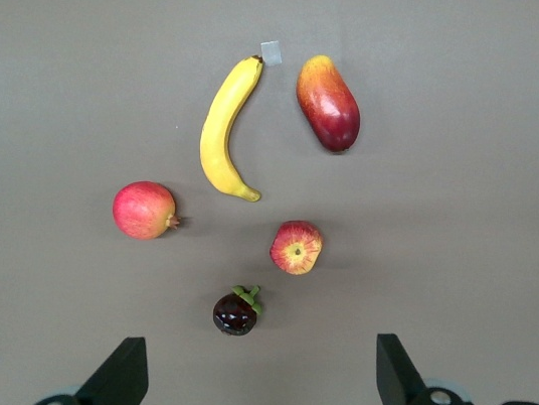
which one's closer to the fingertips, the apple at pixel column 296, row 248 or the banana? apple
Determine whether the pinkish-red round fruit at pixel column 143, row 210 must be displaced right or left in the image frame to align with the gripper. right
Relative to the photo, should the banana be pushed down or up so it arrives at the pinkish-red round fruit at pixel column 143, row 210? down
